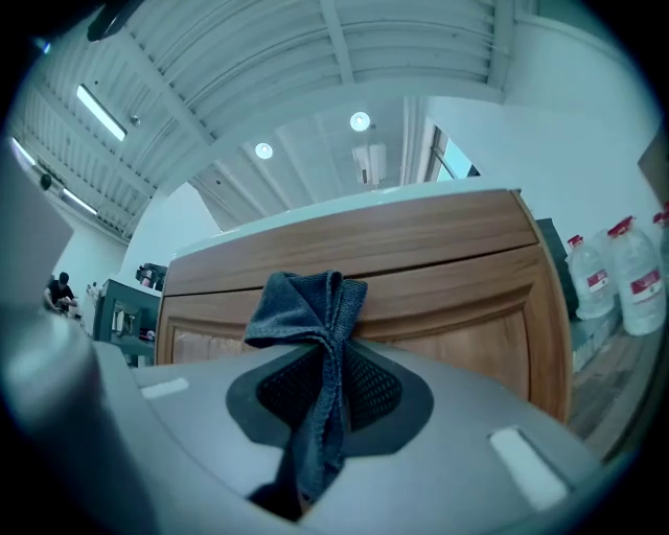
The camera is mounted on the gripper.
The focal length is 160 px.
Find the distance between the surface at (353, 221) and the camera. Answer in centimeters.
15.9 centimeters

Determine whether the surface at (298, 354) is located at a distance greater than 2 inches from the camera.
yep

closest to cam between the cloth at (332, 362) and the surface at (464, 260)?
the cloth at (332, 362)

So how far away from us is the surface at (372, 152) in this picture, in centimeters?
445.6 centimeters

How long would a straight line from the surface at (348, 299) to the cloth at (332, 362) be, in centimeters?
4.0 centimeters

